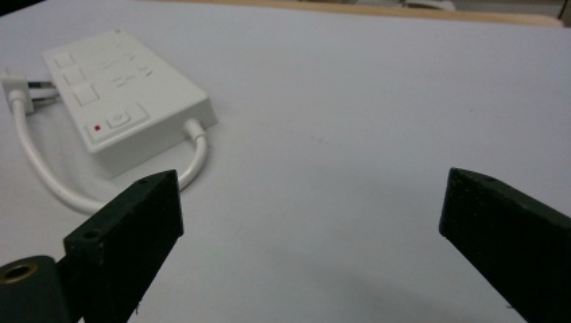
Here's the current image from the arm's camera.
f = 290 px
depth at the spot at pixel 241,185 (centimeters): 18.0
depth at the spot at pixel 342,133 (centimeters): 20.5
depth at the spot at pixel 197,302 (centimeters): 13.2
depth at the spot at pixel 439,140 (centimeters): 19.1
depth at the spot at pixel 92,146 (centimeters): 18.1
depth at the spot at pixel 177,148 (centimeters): 21.0
